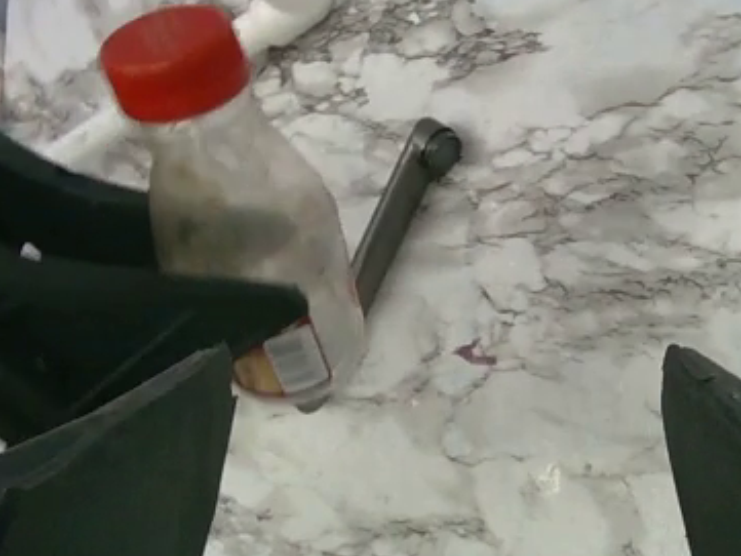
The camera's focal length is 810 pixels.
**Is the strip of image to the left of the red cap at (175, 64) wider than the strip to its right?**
no

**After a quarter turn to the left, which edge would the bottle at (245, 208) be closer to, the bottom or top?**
bottom

